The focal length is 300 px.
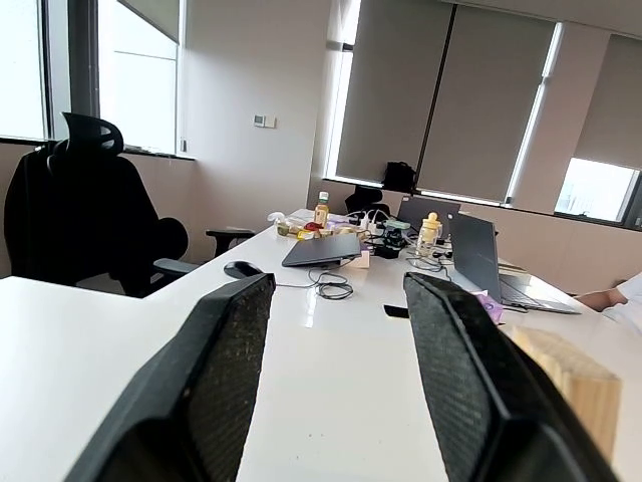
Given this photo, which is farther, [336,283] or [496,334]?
[336,283]

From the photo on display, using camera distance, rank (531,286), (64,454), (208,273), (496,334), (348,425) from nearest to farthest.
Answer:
(496,334)
(64,454)
(348,425)
(208,273)
(531,286)

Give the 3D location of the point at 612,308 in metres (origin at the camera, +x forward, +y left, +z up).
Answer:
(1.127, -1.043, -0.176)

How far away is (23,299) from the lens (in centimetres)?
49.5

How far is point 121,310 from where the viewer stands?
51.5 centimetres

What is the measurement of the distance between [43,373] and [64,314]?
14.8 centimetres

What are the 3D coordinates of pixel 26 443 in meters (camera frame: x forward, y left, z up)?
(0.274, 0.282, -0.168)

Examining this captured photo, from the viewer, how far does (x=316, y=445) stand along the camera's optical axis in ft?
1.08

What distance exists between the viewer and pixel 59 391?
13.30 inches

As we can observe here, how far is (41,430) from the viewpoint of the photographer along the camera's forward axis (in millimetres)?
289

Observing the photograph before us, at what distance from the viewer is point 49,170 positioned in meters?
0.99

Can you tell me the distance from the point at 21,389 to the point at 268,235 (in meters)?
0.91

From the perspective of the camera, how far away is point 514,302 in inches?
34.38

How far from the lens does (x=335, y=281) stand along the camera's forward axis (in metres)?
0.82

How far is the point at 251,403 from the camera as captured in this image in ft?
0.26

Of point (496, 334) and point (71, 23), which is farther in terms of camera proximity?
point (71, 23)

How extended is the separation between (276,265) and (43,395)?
58.3 centimetres

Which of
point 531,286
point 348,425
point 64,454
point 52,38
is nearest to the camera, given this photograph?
point 64,454

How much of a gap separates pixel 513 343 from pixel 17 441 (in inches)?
16.47

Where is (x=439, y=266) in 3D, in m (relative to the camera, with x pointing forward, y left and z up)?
(1.157, -0.411, -0.020)

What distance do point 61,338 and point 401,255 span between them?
3.465ft

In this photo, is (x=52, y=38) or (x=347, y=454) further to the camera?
(x=52, y=38)

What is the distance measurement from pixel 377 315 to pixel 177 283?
438mm
